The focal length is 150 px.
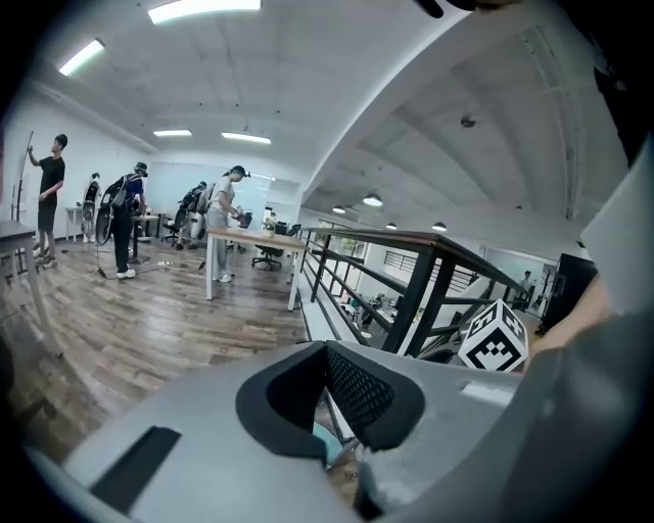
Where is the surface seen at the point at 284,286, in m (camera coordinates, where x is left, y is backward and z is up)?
(0.652, -2.373, -0.375)

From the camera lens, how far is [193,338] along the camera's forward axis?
34.75 inches

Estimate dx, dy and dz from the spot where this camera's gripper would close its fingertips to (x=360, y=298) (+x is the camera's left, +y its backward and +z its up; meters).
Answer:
(-0.195, -0.782, -0.161)

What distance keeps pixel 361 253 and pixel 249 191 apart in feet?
19.831

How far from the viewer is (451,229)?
5.074m

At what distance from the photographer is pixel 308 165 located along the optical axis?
14.510ft

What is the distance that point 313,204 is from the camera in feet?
22.651

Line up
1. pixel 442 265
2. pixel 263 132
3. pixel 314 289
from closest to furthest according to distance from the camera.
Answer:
pixel 442 265
pixel 314 289
pixel 263 132

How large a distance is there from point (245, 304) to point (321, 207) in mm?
6259

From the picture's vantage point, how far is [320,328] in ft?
4.526

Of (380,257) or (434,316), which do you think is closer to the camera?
(434,316)

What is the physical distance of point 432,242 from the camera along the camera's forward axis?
0.472 m

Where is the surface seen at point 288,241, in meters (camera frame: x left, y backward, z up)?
(0.417, -1.691, 0.238)

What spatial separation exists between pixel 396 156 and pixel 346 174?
2.124 meters

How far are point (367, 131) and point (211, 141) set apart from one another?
496.7 centimetres

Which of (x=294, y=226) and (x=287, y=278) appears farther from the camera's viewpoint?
(x=294, y=226)

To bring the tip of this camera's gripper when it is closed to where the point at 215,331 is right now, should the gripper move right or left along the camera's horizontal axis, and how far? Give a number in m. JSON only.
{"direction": "left", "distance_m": 0.916}

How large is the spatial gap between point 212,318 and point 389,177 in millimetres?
5835

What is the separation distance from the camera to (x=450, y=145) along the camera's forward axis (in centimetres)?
236.2

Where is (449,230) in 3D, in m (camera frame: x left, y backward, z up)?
(-4.903, -5.140, 1.299)

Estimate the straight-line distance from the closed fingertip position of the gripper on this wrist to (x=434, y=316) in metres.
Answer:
0.696

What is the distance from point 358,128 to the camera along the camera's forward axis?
1.337 m

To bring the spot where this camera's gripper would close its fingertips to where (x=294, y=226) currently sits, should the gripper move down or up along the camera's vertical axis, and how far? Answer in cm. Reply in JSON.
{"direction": "up", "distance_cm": 85.7}

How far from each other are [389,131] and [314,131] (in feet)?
6.104

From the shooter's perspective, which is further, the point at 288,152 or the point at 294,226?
the point at 288,152

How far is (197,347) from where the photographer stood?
0.823m

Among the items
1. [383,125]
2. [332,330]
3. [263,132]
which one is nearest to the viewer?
[332,330]
